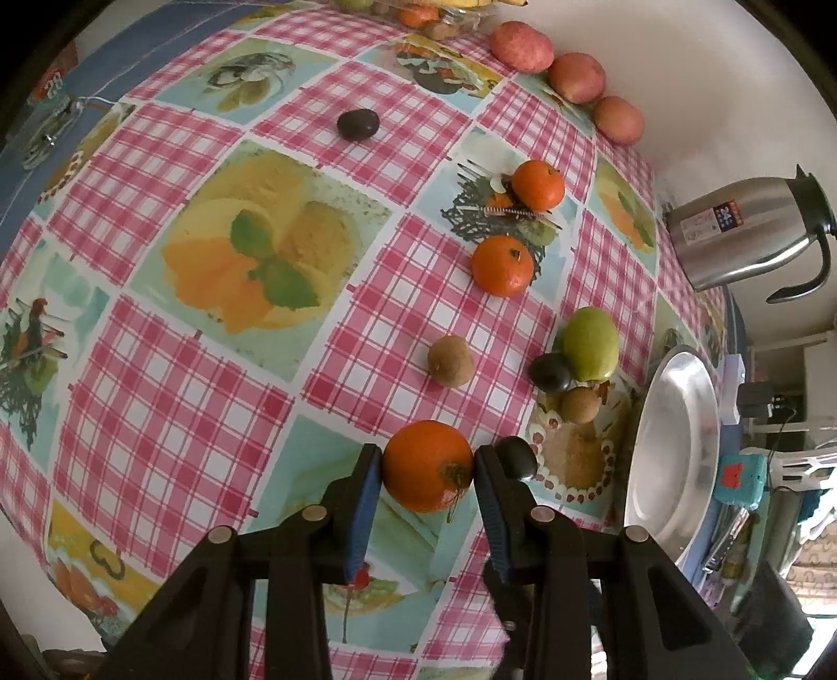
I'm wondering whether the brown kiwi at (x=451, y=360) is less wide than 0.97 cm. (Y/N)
N
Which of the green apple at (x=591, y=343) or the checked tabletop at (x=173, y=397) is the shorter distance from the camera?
The checked tabletop
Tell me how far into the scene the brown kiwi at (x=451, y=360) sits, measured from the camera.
0.156 m
